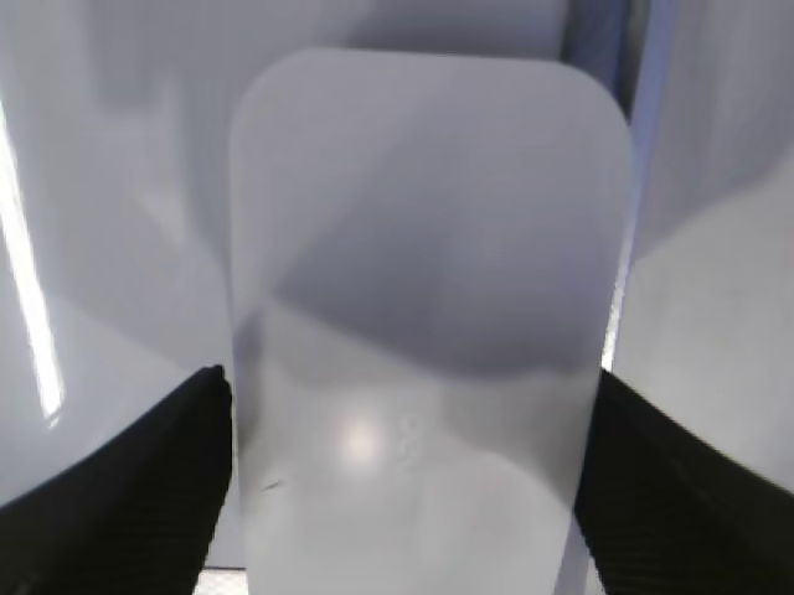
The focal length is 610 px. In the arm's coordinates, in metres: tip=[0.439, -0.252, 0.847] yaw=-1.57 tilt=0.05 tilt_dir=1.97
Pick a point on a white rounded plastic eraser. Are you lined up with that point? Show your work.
White rounded plastic eraser: pixel (422, 311)
Where the gripper would land: (394, 402)
Gap right in the picture: about 0.005 m
Gap up in the picture: about 0.028 m
Picture right, in the arm's axes = (cos(yaw), sin(yaw)) = (cos(-1.57), sin(-1.57)) = (0.001, -1.000)
Picture up, in the arm's axes = (-sin(yaw), cos(yaw)) = (1.000, 0.001)
Move = gap right * picture right + gap up * picture up = 0.005 * (0.001, -1.000) + 0.028 * (1.000, 0.001) = (0.028, -0.005) m
New position = tip + move = (0.439, -0.252) + (0.028, -0.005) = (0.467, -0.257) m
Distance to move = sqrt(0.028^2 + (-0.005)^2) = 0.028 m
Lined up (within 0.02 m)? 0.028 >= 0.02, so no
